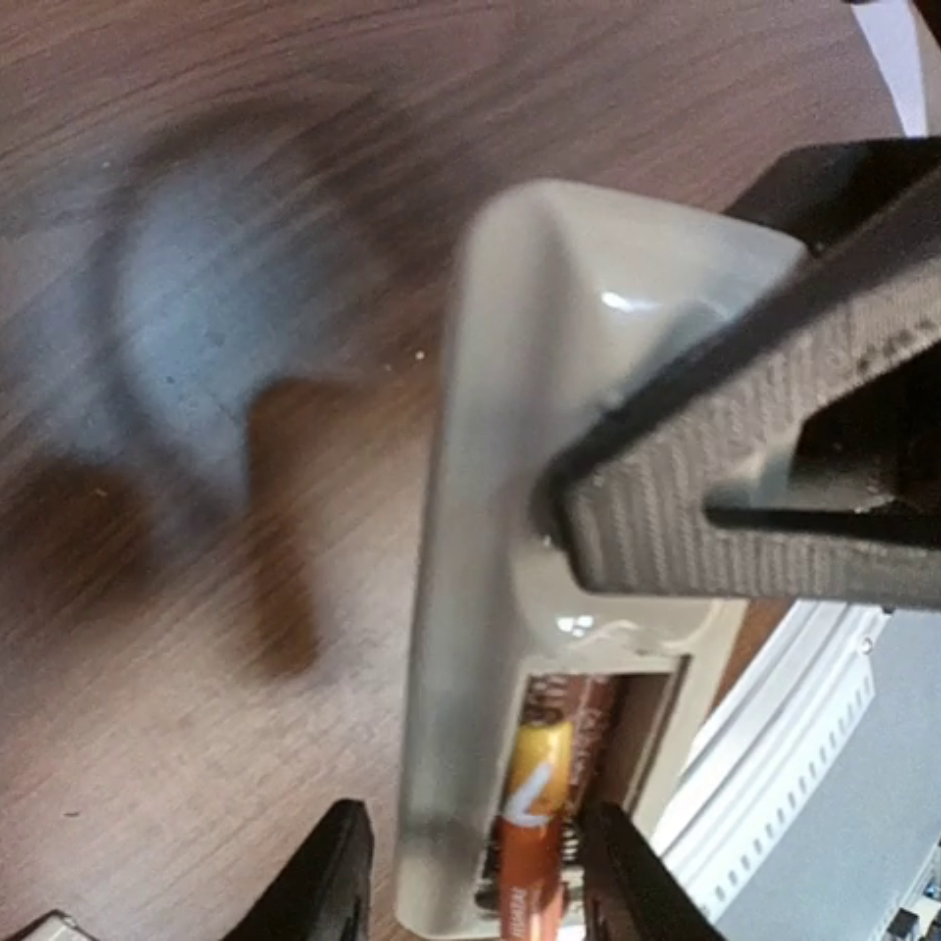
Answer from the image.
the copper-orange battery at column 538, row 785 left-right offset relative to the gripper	Right 9 millimeters.
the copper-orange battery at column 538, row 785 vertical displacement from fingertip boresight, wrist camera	Up 13 millimeters.
